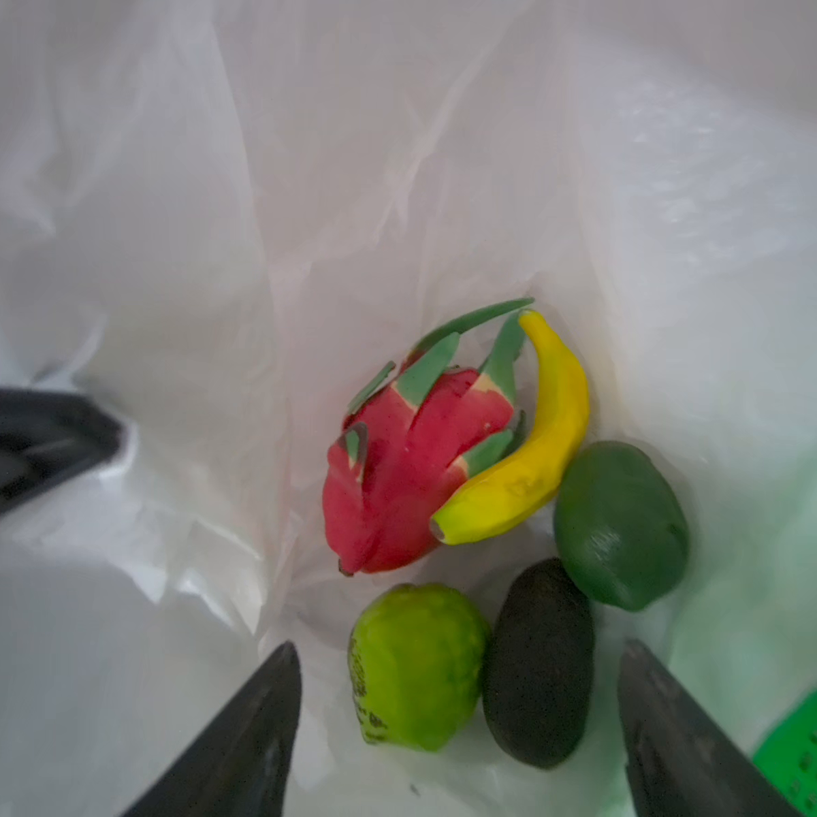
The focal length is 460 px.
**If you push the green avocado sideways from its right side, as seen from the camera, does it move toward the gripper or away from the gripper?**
toward the gripper

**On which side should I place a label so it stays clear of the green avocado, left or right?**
left

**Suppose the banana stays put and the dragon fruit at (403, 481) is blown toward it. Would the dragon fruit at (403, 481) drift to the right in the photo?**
yes

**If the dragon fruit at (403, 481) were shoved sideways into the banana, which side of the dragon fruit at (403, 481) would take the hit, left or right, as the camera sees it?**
right

